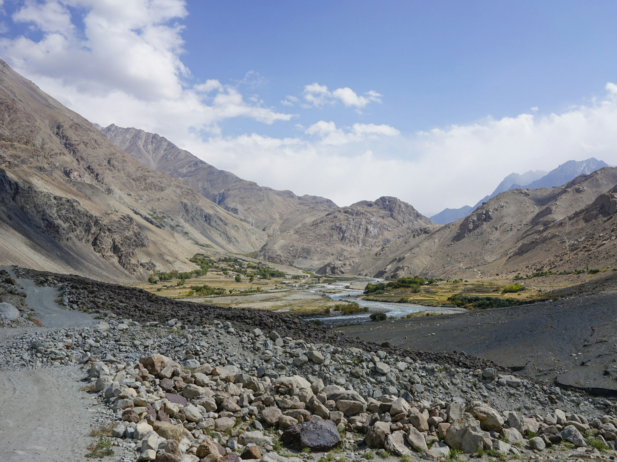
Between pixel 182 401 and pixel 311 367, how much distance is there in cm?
602

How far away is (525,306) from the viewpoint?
44.5 meters

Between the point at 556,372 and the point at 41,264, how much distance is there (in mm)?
88141

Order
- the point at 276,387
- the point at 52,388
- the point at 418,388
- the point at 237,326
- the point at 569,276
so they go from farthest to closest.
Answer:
the point at 569,276 > the point at 237,326 > the point at 418,388 > the point at 276,387 > the point at 52,388

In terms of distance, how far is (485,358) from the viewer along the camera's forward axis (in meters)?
28.6

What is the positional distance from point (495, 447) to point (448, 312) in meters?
50.6

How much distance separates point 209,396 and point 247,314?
11.7 m

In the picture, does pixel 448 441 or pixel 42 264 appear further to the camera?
pixel 42 264

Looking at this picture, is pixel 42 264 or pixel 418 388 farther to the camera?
pixel 42 264

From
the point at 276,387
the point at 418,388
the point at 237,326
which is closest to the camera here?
the point at 276,387

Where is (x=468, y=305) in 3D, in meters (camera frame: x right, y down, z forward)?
(28.35, 13.16, 64.44)

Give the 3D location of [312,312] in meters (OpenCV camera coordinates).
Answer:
(0.61, 13.68, 60.81)

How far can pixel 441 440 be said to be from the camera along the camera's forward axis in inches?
468

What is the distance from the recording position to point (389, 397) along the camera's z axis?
541 inches

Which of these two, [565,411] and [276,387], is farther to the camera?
[565,411]

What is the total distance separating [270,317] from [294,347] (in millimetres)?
7969

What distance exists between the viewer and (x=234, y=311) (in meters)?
24.2

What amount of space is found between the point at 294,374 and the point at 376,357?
432cm

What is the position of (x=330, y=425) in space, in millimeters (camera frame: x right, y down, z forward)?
(683, 6115, 11391)

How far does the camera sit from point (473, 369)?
19.6 m

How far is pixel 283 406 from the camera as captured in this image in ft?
40.3

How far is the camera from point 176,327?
18.1m

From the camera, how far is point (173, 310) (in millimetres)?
24906
